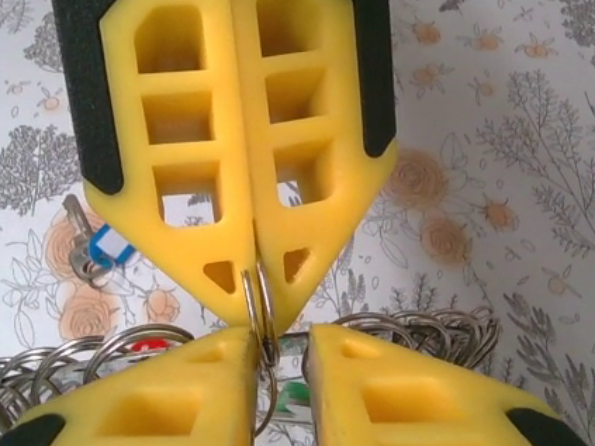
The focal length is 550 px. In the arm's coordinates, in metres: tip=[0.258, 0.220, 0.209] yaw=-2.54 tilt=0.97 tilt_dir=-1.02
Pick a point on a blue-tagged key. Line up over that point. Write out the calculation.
Blue-tagged key: pixel (111, 251)
Going straight down, the gripper lands at: (250, 423)
Offset right in the image ≈ -0.076 m
Offset up in the image ≈ 0.085 m
Image right, in the arm's axes = (cos(yaw), sin(yaw)) = (cos(-2.54), sin(-2.54)) = (-0.824, -0.566)
Image up, in the arm's axes = (-sin(yaw), cos(yaw)) = (0.566, -0.824)
Move = offset right · image right + offset up · image up = -0.076 · (-0.824, -0.566) + 0.085 · (0.566, -0.824) = (0.111, -0.027) m
New position = tip + move = (0.258, 0.220) + (0.111, -0.027) = (0.369, 0.193) m
Distance to move = √(0.111² + (-0.027)²) = 0.114 m
Lined up already (within 0.02 m)? 0.114 ≥ 0.02, so no
